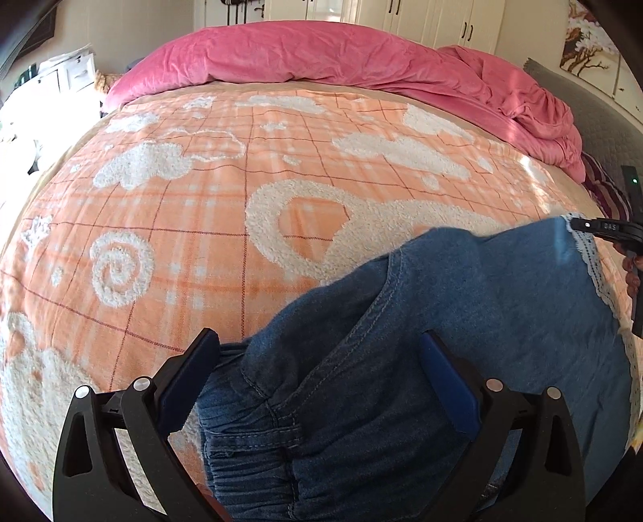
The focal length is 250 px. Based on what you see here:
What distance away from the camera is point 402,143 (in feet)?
0.932

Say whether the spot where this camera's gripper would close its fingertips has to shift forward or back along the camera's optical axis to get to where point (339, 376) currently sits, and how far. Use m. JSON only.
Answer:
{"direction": "back", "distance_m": 0.035}

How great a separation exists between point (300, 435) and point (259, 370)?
0.107 feet

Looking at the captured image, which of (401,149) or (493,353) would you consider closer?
(493,353)

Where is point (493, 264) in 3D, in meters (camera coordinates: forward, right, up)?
(0.157, 0.136, 0.000)

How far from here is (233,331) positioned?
12.3cm

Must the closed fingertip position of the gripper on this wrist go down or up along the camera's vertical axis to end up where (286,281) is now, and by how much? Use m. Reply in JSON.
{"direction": "up", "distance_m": 0.025}

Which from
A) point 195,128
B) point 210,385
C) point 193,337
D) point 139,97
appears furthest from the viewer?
point 139,97

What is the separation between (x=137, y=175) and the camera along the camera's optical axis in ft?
0.629

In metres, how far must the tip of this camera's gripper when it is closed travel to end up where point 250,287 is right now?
0.046

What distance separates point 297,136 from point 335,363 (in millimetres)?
255

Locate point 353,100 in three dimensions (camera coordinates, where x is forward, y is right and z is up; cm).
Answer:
(36.4, 6.0, 28.8)

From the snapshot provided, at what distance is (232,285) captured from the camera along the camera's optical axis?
0.139 m

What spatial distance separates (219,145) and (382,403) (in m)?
0.275

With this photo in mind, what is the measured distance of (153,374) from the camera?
0.099 metres

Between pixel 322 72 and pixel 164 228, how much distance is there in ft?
1.907

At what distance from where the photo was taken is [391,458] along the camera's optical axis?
0.077 m

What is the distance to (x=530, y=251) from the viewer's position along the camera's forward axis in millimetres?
171

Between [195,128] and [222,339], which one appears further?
[195,128]

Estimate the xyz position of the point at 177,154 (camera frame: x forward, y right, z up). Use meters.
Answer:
(0.217, -0.154, 0.119)

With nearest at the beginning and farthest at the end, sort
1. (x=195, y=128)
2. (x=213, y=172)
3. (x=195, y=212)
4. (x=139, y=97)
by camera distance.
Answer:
(x=195, y=212), (x=213, y=172), (x=195, y=128), (x=139, y=97)

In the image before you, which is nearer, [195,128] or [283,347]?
[283,347]

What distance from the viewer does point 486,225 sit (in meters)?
0.208

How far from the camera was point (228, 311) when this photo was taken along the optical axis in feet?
0.423

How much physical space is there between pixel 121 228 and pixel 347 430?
21.0 centimetres

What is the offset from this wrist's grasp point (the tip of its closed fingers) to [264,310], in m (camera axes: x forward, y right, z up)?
(0.002, -0.030, 0.009)

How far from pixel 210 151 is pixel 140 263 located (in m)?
0.148
